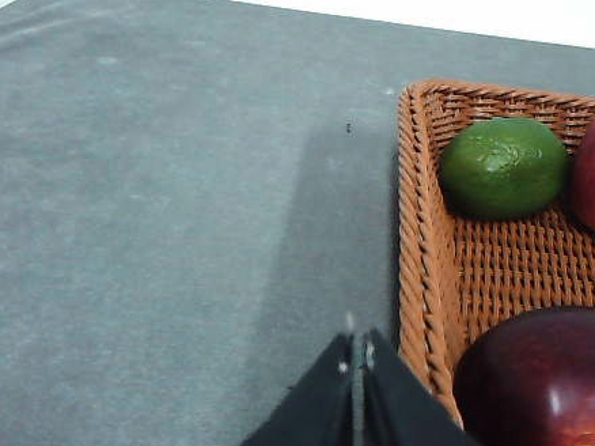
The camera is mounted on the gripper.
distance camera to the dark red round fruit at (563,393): 7in
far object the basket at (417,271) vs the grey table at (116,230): the grey table
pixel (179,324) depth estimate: 12in
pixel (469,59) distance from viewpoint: 25in
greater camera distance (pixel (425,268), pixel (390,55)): pixel (390,55)
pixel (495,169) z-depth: 13in
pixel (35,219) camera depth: 14in
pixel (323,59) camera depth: 23in
